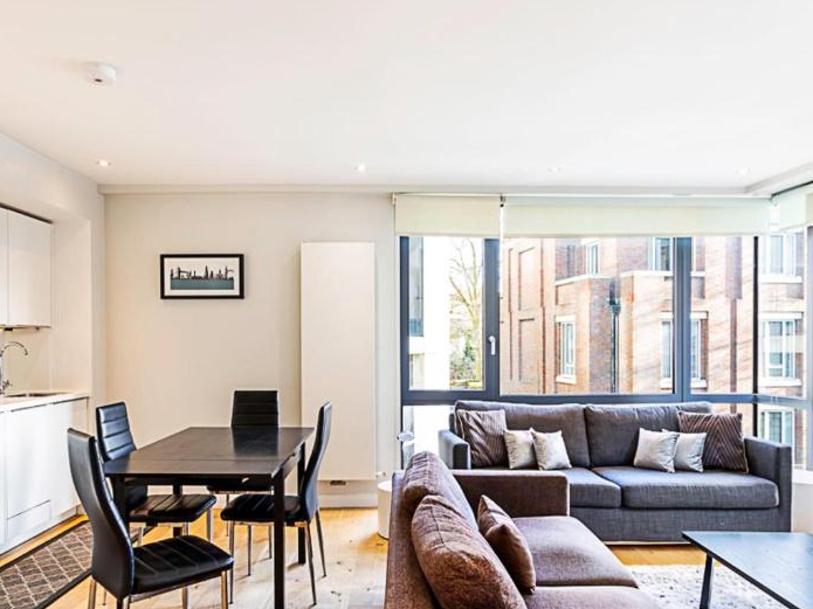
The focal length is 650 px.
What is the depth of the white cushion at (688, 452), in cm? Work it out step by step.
Opposite edges: (690, 432), (690, 471)
Actual span ≈ 26.8 cm
Span in the image = 471 − 432 = 39 px
Depth = focal length × actual span ÷ span in the image = 650 × 26.8 ÷ 39 = 446.7 cm
